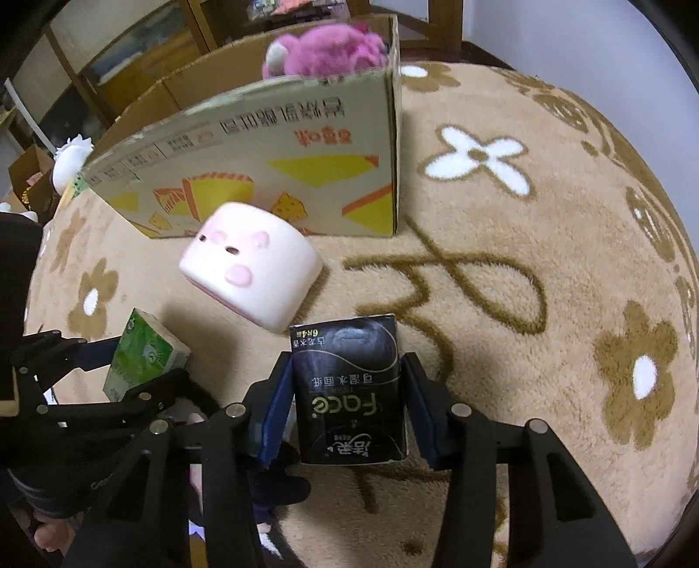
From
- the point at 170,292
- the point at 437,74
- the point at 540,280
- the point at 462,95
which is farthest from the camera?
the point at 437,74

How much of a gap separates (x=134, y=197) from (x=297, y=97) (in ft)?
0.513

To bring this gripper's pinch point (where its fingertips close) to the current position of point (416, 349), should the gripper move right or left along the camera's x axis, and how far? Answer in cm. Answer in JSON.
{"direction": "right", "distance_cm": 3.6}

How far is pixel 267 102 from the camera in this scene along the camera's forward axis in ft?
0.272

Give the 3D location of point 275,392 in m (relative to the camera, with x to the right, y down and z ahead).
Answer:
(-0.025, 0.034, 0.084)

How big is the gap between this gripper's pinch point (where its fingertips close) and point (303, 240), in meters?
0.068

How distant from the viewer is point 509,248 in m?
0.148

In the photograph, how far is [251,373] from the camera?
0.496 feet

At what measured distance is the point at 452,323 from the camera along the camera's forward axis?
0.141 metres

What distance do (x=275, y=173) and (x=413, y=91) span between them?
0.224 metres

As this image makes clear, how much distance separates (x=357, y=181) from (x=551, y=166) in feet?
0.594

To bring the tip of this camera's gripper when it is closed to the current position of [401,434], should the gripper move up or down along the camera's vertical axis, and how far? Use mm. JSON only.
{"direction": "down", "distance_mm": 21}

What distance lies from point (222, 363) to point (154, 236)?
154mm

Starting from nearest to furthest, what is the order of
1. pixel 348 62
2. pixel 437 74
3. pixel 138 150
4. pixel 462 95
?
pixel 348 62
pixel 138 150
pixel 462 95
pixel 437 74

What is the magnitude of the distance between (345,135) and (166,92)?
25.4 cm

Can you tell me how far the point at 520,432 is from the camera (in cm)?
6.3

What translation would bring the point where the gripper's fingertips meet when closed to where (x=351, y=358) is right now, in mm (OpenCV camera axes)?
(0, -9, -23)

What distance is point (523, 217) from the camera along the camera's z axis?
0.153 metres

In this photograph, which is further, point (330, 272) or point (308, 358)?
point (330, 272)

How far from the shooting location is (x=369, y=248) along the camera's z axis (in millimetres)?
168

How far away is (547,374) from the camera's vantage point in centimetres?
12.0

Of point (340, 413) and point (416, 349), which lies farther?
point (416, 349)

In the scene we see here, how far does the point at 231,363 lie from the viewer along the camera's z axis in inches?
6.12

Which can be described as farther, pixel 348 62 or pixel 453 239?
pixel 453 239

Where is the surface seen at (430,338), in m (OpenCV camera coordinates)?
(0.045, 0.026, 0.141)

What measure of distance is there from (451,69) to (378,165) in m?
0.302

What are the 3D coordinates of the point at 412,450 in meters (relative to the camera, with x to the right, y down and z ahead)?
(0.033, 0.084, 0.120)
